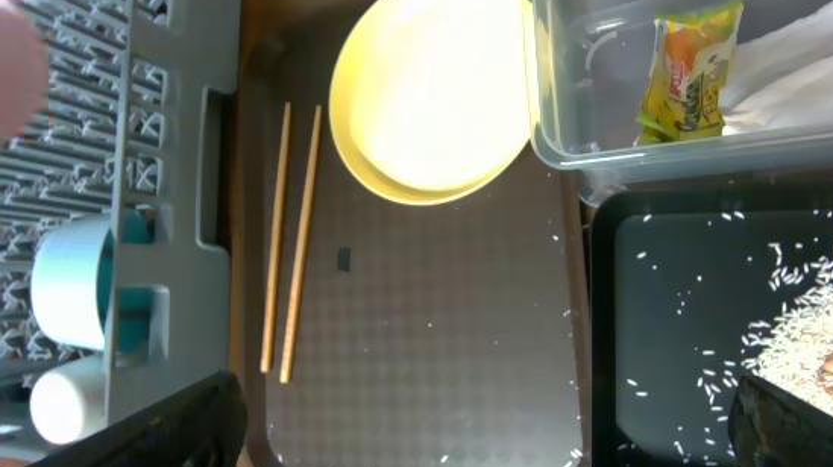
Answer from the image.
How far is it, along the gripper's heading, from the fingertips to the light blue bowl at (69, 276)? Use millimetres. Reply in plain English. The forward distance from the fingertips along the gripper's axis to the light blue bowl at (69, 276) is 237 millimetres.
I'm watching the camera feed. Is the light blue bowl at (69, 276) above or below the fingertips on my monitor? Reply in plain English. In the photo, the light blue bowl at (69, 276) is above the fingertips.
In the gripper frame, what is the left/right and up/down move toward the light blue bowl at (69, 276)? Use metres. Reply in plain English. The in-plane displacement from the gripper axis to the light blue bowl at (69, 276) amounts to 0.302 metres to the left and 0.102 metres down.
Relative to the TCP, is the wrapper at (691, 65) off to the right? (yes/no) yes
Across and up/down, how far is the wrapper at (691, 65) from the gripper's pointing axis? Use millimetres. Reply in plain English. To line the gripper up with the wrapper at (691, 65) in its own frame, it should move 118 millimetres to the right and 44 millimetres up.
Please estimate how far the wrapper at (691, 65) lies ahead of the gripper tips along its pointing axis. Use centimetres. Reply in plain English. The approach depth from the fingertips to the wrapper at (691, 65) is about 22.3 centimetres.
